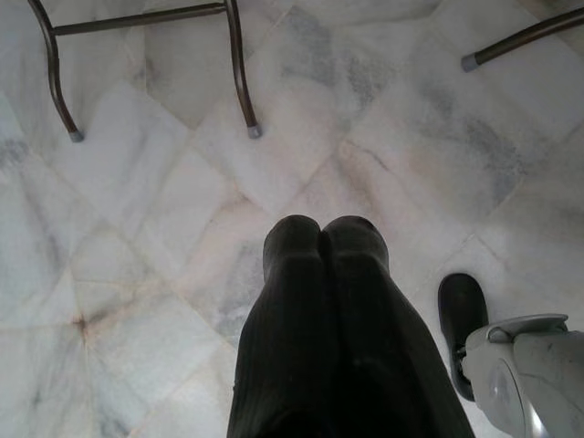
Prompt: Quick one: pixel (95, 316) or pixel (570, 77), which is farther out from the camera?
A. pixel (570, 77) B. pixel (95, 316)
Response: B

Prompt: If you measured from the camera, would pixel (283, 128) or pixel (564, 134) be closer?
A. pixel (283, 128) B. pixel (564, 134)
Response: B

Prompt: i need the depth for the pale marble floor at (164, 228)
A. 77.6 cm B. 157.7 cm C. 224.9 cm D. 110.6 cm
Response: A

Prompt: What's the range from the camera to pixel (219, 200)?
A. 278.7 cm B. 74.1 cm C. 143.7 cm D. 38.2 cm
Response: B

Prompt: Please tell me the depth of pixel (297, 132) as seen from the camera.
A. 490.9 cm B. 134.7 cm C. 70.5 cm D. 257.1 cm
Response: C

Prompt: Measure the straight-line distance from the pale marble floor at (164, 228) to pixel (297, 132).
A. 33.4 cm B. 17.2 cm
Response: A

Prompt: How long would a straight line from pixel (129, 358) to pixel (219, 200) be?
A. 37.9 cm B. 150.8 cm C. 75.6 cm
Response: A

